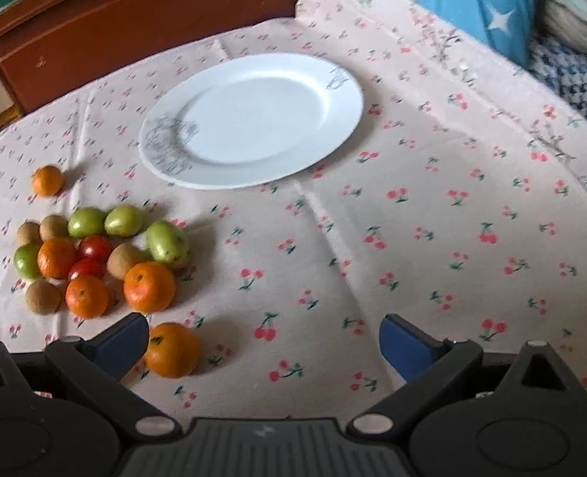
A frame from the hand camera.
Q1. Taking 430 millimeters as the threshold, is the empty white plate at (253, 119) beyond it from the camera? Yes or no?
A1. No

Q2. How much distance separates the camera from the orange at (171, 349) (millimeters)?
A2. 177

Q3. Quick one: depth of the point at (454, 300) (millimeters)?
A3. 197

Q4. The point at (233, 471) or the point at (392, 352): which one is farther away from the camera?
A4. point at (392, 352)

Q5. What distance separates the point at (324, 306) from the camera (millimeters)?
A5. 209

